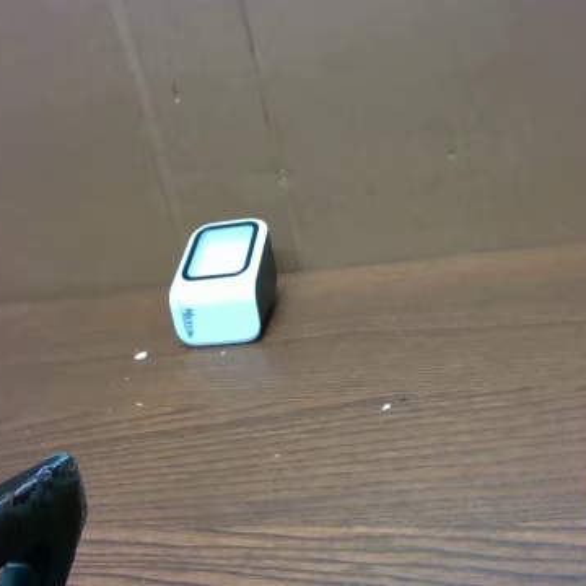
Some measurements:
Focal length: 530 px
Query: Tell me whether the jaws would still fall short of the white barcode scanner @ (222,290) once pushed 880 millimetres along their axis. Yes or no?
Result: No.
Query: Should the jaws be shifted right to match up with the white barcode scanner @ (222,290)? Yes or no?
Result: No.
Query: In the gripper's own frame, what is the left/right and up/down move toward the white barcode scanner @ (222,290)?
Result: Left by 111 millimetres / down by 138 millimetres.
